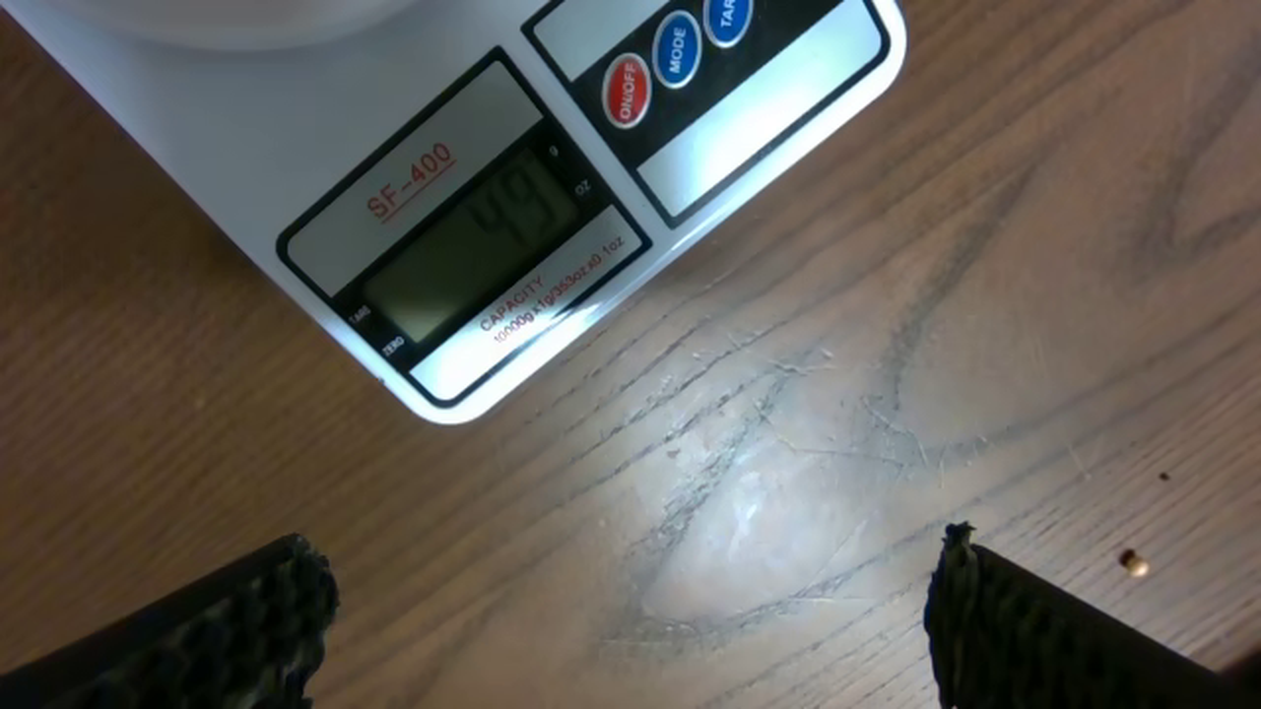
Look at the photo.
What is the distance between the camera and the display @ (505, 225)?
The depth is 0.149 m.
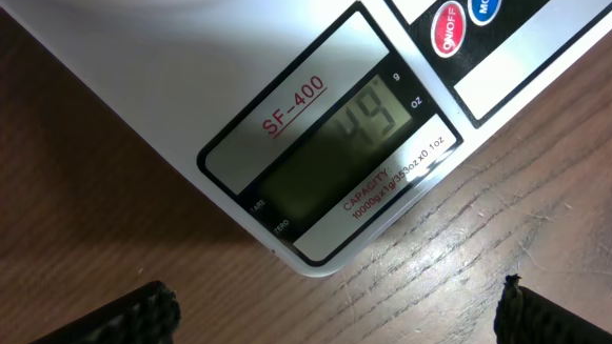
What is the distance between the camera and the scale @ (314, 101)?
The depth is 0.103 m.
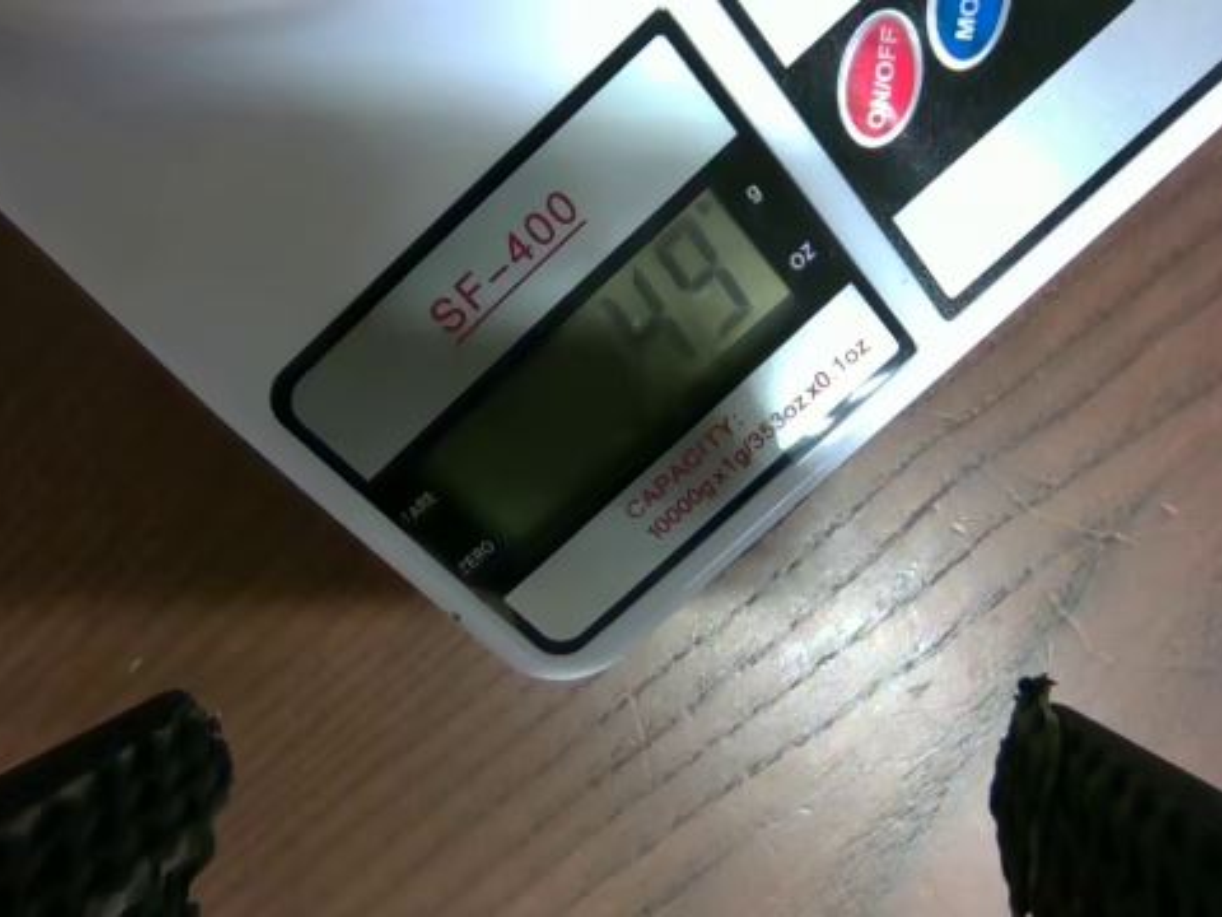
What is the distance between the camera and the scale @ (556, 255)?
The depth is 0.103 m.
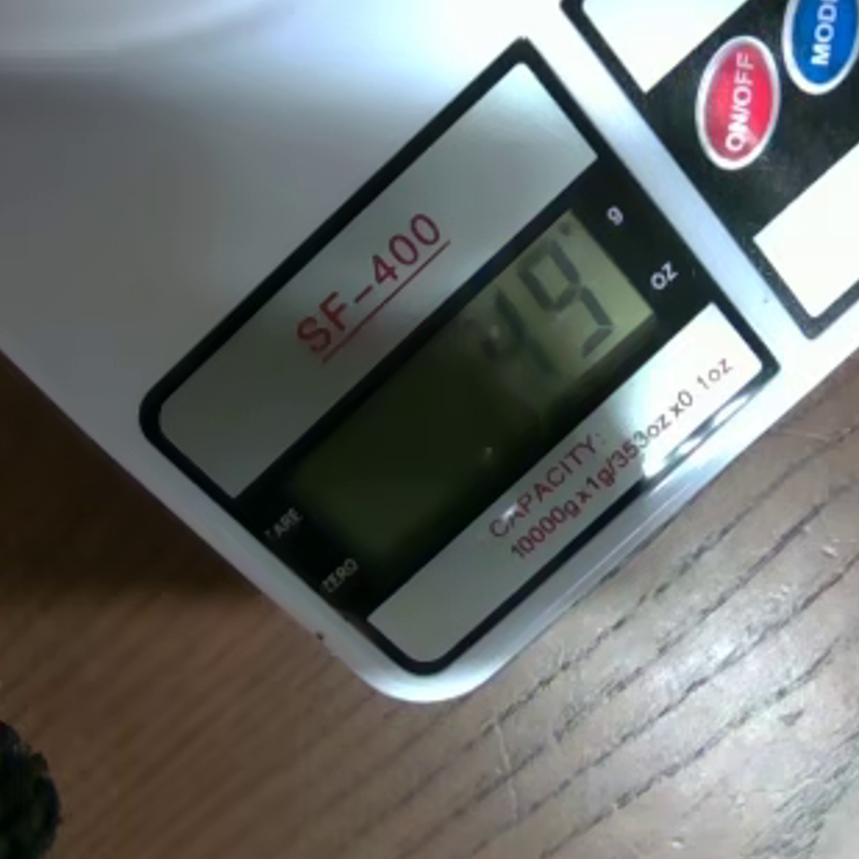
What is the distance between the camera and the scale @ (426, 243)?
The depth is 0.113 m.
